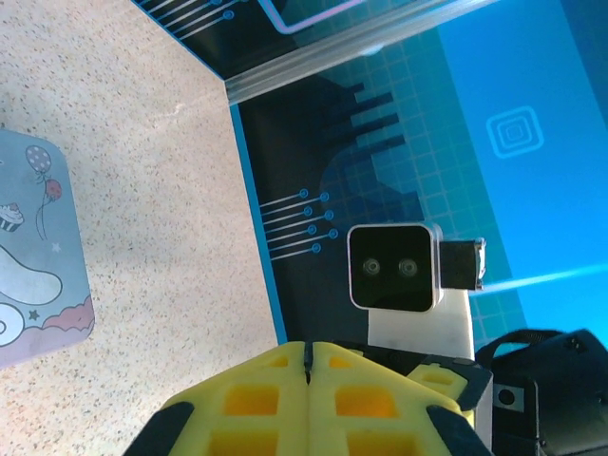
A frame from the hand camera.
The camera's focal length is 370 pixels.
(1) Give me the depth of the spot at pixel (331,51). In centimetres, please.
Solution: I'd say 71.2 centimetres.
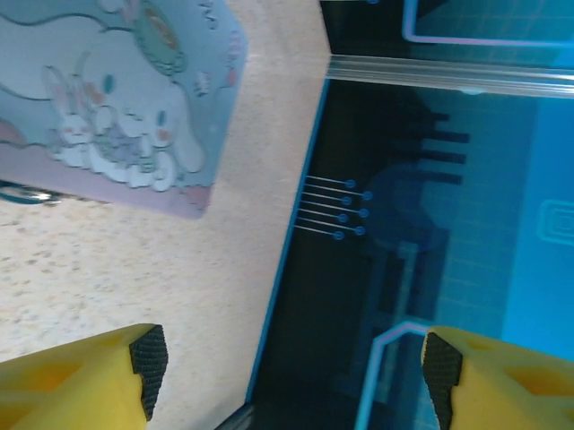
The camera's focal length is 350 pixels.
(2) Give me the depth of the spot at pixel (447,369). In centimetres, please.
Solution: I'd say 8.0 centimetres.
